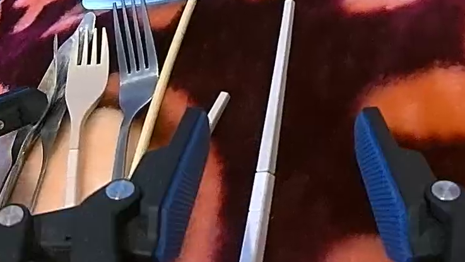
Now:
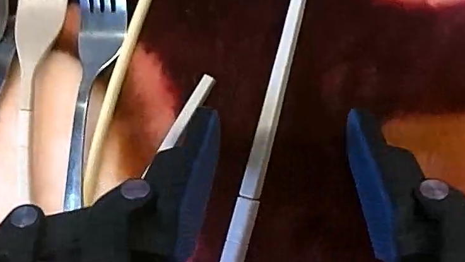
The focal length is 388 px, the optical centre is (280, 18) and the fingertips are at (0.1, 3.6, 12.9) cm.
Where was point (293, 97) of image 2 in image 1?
[291, 91]
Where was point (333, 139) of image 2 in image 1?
[327, 114]
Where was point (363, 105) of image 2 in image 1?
[346, 85]
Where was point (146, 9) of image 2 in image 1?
[172, 63]
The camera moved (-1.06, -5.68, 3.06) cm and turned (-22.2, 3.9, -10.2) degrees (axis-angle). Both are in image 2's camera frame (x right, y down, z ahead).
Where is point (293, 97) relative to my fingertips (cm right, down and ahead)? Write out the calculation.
In image 1: (291, 91)
Lens distortion: small
Without the rotation = (291, 91) rotated by (22.2, -3.9, 10.2) degrees = (265, -62)
Shift in y = -62 - 97 = -159 px
Pixels from centre = -62 - 18 = -80 px
Depth = (focal length * move down - pixels from centre * move ahead) / shift = (388 * (-5.68) - (-80) * 3.06) / (-159) = (-2203.84 - (-244.8)) / (-159) = -1959.04 / (-159) = 12.3 cm
Right of the camera = (x - centre x) * depth / focal length = (293 - 280) * 12.3 / 388 = 0.4 cm
Down from the camera = (y - centre y) * depth / focal length = (97 - 18) * 12.3 / 388 = 2.5 cm
From the fingertips = (right, down, depth) - fingertips = (0.4, 2.5, 12.3) - (0.1, 3.6, 12.9) = (0.3, -1.1, -0.6) cm
Between the fingers? maybe
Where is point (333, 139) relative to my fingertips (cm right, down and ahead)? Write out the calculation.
In image 1: (327, 114)
Lens distortion: small
Without the rotation = (327, 114) rotated by (22.2, -3.9, 10.2) degrees = (296, -34)
Shift in y = -34 - 139 = -173 px
Pixels from centre = -34 - 18 = -52 px
Depth = (focal length * move down - pixels from centre * move ahead) / shift = (388 * (-5.68) - (-52) * 3.06) / (-173) = (-2203.84 - (-159.12)) / (-173) = -2044.72 / (-173) = 11.8 cm
Right of the camera = (x - centre x) * depth / focal length = (333 - 280) * 11.8 / 388 = 1.6 cm
Down from the camera = (y - centre y) * depth / focal length = (139 - 18) * 11.8 / 388 = 3.7 cm
From the fingertips = (right, down, depth) - fingertips = (1.6, 3.7, 11.8) - (0.1, 3.6, 12.9) = (1.5, 0.1, -1.1) cm
Between the fingers? yes
